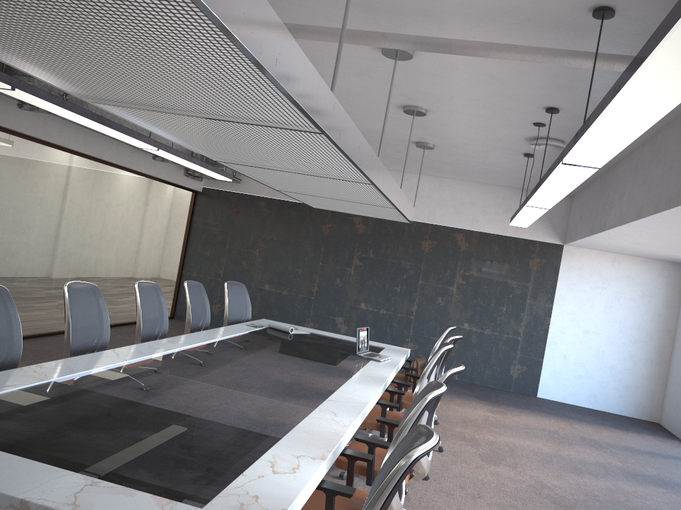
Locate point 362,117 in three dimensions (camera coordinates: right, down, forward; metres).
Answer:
(0.25, -1.61, 6.90)

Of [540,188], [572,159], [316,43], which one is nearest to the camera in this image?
[572,159]

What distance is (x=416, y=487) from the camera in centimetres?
469

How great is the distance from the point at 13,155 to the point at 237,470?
18.7 ft

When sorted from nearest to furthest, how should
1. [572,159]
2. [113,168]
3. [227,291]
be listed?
[572,159] → [227,291] → [113,168]

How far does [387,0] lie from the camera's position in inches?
147

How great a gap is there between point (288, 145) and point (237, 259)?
24.6 ft

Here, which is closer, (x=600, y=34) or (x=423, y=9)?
(x=600, y=34)

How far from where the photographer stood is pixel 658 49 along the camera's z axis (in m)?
1.70

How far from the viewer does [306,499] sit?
8.14 ft

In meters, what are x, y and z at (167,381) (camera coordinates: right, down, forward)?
(-1.08, 0.79, 3.68)

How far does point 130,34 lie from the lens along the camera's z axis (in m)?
1.97

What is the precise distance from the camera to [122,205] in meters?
8.86

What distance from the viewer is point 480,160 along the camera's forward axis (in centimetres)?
812

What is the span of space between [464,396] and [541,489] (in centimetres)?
350

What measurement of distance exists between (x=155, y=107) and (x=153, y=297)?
2.68m

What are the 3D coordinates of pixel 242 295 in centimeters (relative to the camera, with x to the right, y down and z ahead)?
(-123, 50, 737)

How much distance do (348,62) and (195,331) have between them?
317cm

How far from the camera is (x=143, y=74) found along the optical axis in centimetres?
247

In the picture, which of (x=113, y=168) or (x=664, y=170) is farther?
(x=113, y=168)

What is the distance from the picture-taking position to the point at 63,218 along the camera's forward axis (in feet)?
25.1

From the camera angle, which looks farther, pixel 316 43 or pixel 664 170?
pixel 664 170

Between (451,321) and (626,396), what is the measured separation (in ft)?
9.75
